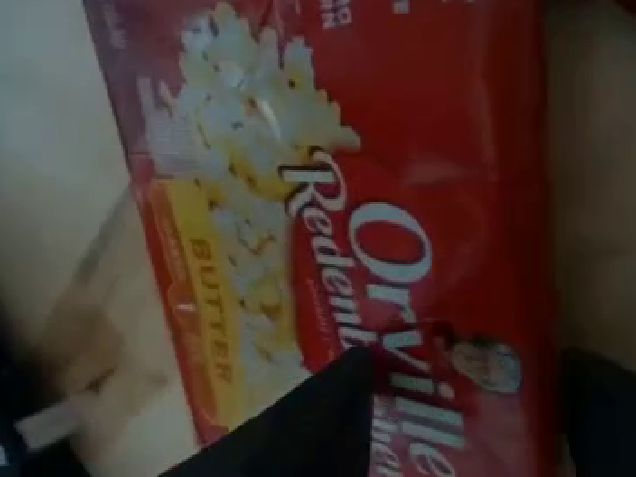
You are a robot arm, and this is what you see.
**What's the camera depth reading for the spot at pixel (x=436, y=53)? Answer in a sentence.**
I'd say 8.1 centimetres.

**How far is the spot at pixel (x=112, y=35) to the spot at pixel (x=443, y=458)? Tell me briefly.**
Estimated: 10.3 centimetres.

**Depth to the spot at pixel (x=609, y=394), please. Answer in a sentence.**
The camera is 7.7 centimetres from the spot at pixel (x=609, y=394).

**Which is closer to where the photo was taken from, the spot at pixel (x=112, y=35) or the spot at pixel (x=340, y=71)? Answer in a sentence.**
The spot at pixel (x=340, y=71) is in front.

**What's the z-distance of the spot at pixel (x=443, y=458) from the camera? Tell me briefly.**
Approximately 10.1 centimetres.

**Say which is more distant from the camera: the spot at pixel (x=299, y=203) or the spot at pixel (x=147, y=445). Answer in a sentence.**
The spot at pixel (x=147, y=445) is further away.

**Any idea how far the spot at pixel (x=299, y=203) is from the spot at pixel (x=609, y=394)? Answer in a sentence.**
It comes to 6.0 centimetres.

